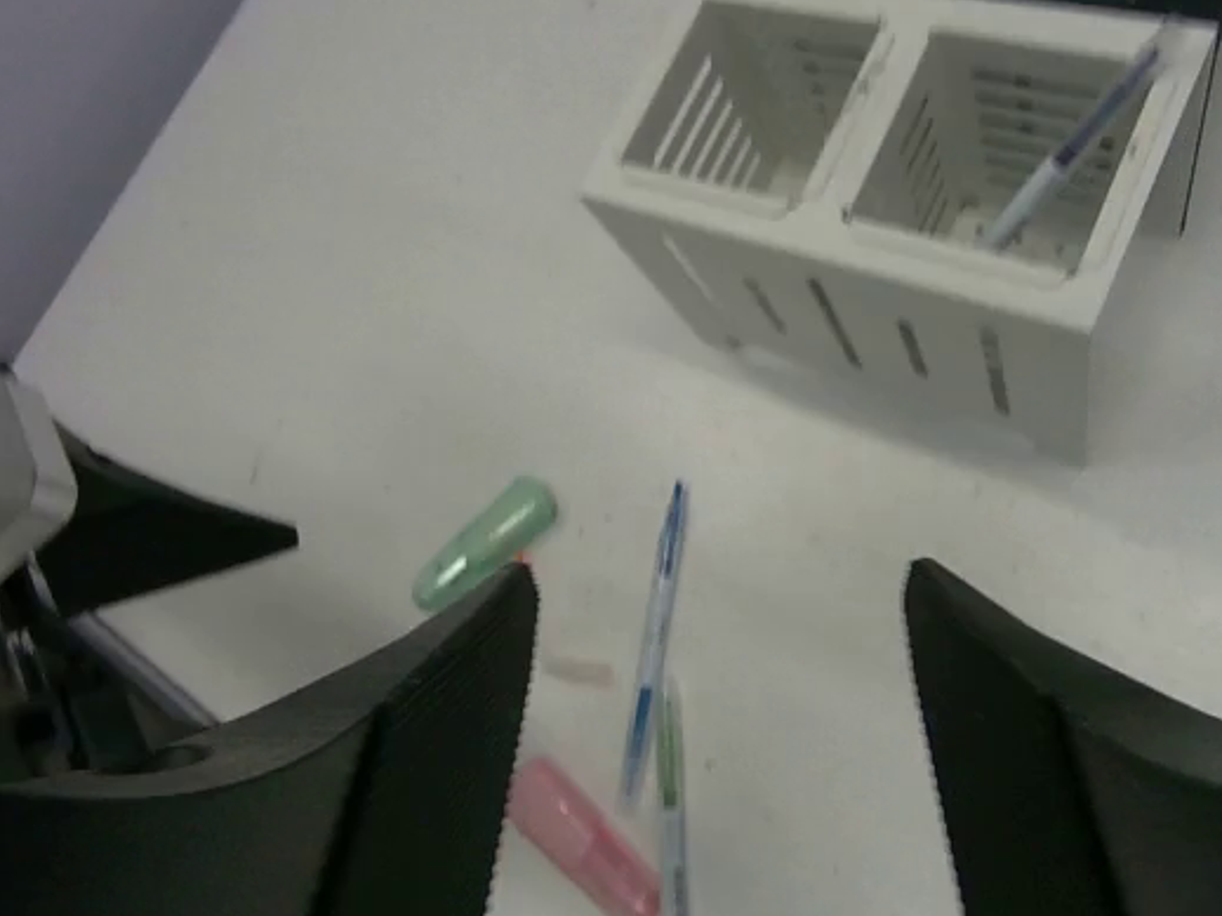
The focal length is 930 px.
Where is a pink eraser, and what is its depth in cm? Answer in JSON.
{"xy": [552, 811], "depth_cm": 39.6}
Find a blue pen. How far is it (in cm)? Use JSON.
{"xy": [667, 568], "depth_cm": 42.0}
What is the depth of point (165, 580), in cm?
32.4
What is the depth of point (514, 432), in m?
0.47
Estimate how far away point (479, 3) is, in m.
0.59
